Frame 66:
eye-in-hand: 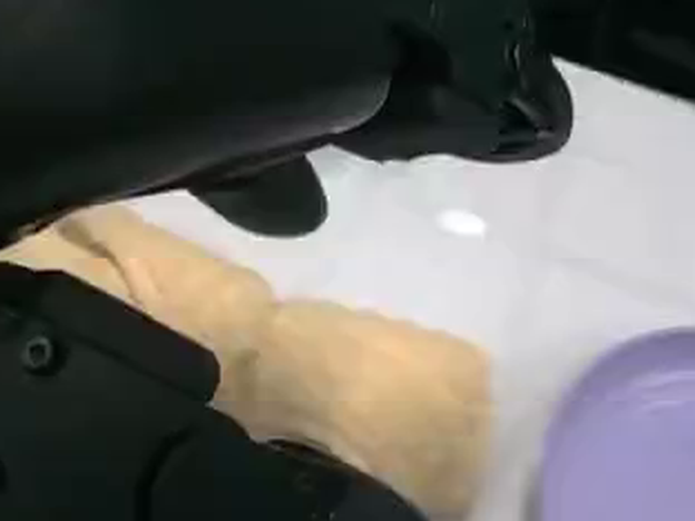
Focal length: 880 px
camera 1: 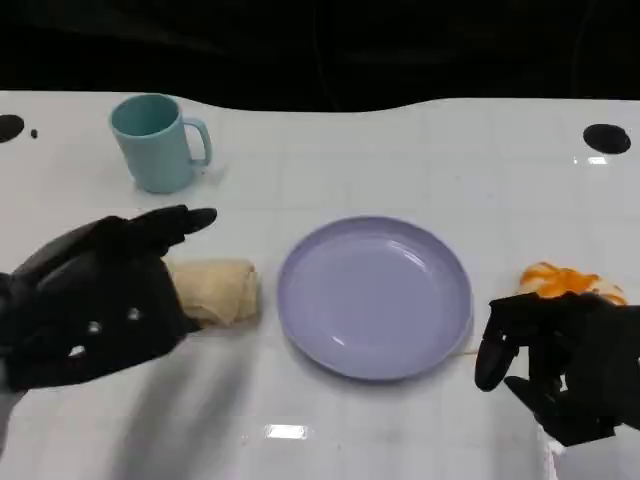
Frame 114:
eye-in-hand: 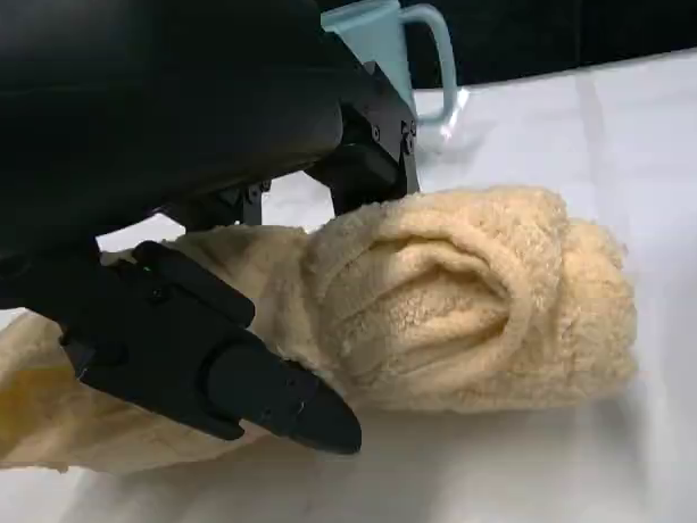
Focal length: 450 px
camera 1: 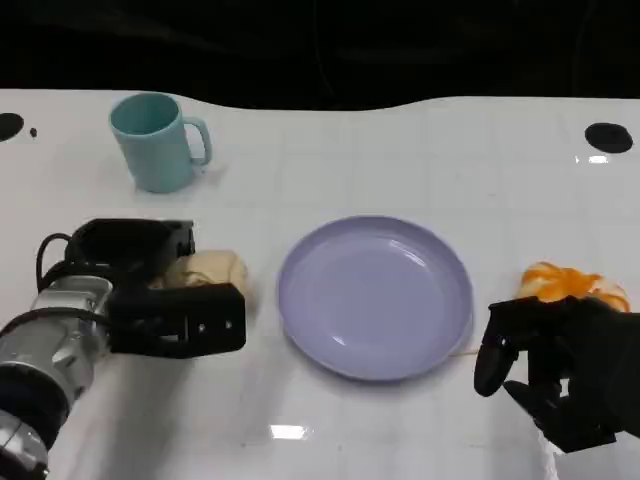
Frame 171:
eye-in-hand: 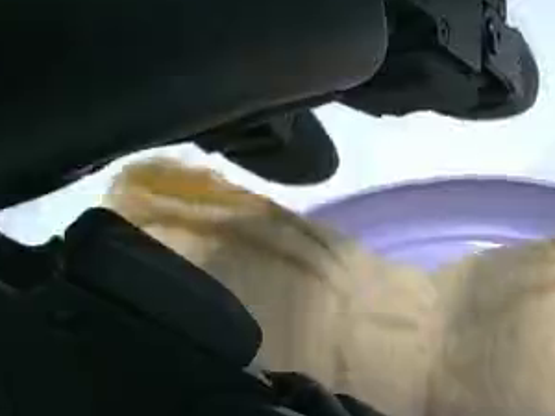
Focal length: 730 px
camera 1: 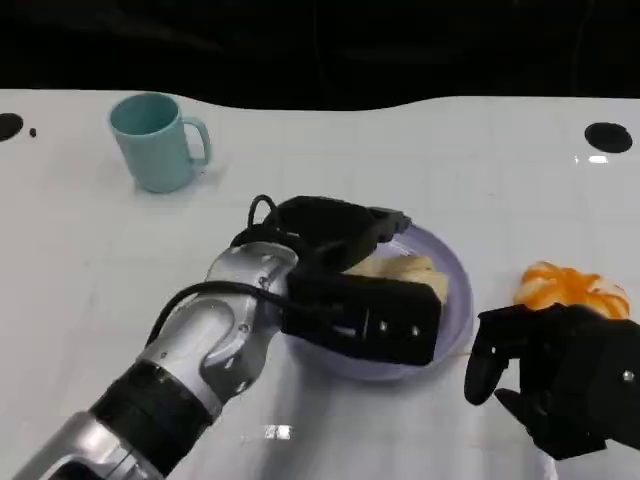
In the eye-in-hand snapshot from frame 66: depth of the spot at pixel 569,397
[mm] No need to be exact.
312
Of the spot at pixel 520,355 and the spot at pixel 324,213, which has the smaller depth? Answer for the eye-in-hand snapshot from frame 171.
spot at pixel 520,355
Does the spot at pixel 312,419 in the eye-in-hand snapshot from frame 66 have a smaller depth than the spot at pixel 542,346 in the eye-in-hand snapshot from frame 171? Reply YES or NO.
NO
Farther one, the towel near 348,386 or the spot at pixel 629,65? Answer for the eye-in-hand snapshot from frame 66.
spot at pixel 629,65
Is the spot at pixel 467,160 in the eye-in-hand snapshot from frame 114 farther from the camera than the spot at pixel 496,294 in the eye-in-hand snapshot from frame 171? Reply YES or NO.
YES
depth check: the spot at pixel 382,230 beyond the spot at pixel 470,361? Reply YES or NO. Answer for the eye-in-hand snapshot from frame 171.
YES
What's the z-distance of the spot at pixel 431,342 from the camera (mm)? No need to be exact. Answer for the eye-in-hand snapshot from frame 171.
183
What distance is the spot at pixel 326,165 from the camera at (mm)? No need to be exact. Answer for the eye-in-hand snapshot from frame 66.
437
